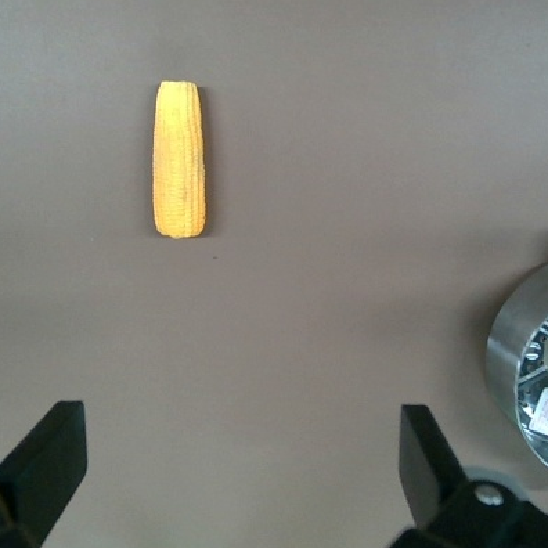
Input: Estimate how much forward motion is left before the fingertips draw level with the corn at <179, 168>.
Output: Close to 14.1 in.
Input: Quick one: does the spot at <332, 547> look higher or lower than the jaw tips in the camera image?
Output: The spot at <332, 547> is lower in the camera image.
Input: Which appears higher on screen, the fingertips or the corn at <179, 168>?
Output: The corn at <179, 168> is higher in the image.
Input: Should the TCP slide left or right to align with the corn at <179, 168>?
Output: left
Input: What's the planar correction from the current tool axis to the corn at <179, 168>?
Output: The gripper should go 3.3 in to the left and 2.8 in up.
